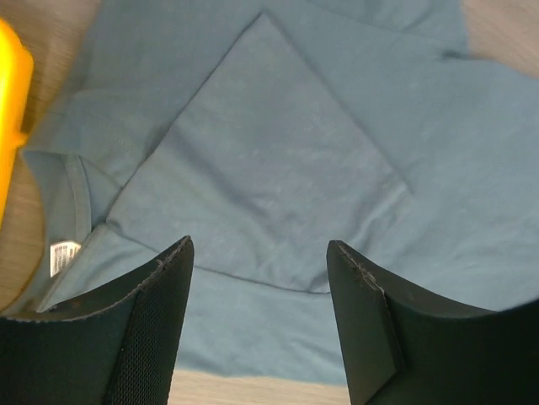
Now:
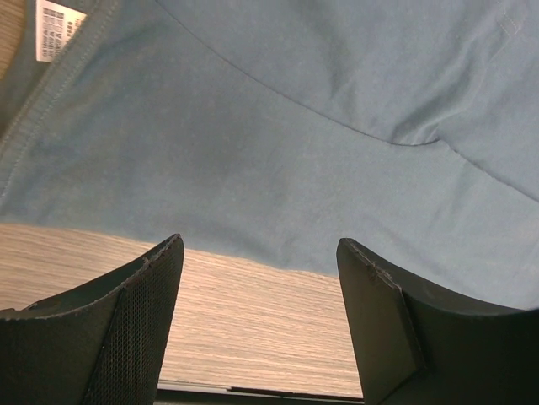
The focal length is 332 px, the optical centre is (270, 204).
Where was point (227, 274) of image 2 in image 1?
[187, 380]
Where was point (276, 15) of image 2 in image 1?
[209, 227]
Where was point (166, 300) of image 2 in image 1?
on the gripper
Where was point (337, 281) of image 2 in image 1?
[275, 380]
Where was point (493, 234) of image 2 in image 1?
hidden
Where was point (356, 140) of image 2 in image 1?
[280, 292]
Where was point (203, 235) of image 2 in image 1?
hidden
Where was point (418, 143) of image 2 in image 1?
hidden
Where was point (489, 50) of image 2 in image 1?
[388, 223]
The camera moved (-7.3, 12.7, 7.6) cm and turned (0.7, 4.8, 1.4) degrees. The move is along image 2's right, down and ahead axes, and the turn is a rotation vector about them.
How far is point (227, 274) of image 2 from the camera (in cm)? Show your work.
Same point in image 1: (187, 380)
Lens distortion: small
With the camera's turn undone = (187, 380) rotated by (-0.7, -4.8, -1.4) degrees = (161, 392)
Parallax in y = 392 − 274 = 118 px
Pixels from centre = 392 − 204 = 188 px
Depth = (focal length × move down − pixels from centre × move ahead) / parallax = (332 × 12.7 − 188 × 7.6) / 118 = (4216.4 − 1428.8) / 118 = 2787.6 / 118 = 23.6 cm
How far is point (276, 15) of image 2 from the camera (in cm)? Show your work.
Same point in image 1: (209, 227)
Lens distortion: small
With the camera's turn undone = (209, 227) rotated by (-0.7, -4.8, -1.4) degrees = (180, 233)
Parallax in y = 233 − 15 = 218 px
Pixels from centre = 233 − 204 = 29 px
Depth = (focal length × move down − pixels from centre × move ahead) / parallax = (332 × 12.7 − 29 × 7.6) / 218 = (4216.4 − 220.4) / 218 = 3996 / 218 = 18.3 cm
